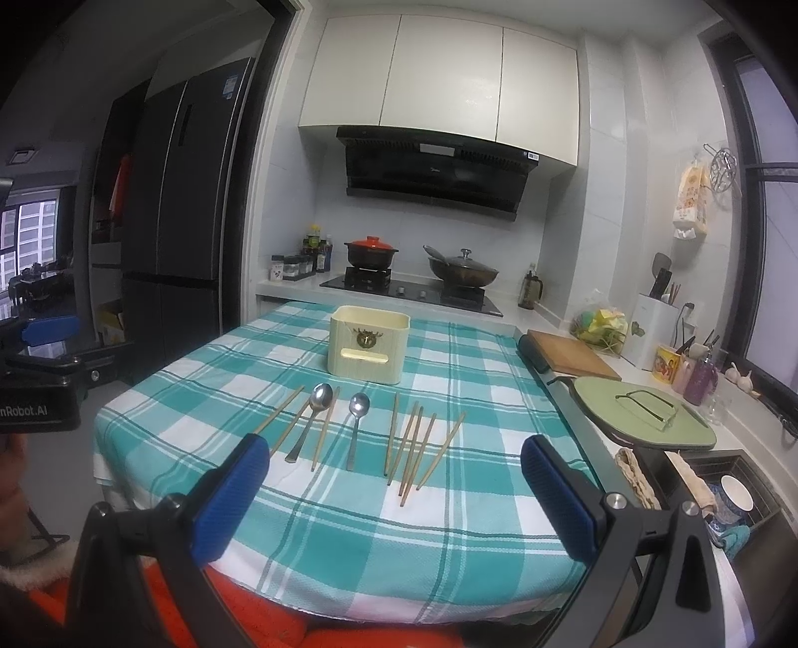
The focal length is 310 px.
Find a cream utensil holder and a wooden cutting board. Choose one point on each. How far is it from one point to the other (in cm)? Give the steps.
Cream utensil holder: pixel (367, 338), depth ~ 60.1 cm
Wooden cutting board: pixel (572, 356), depth ~ 73.2 cm
Difference across the image ~ 53.8 cm
Depth difference = 73.2 - 60.1 = 13.1 cm
Straight-line distance = sqrt(difference across the image**2 + depth difference**2) = sqrt(53.8**2 + 13.1**2) = 55.4 cm
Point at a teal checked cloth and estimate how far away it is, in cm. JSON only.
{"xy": [328, 543], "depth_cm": 26.9}
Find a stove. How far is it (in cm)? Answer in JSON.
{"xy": [372, 282], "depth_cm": 132.9}
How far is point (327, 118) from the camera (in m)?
1.060
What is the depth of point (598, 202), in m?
0.921
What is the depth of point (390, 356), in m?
0.614
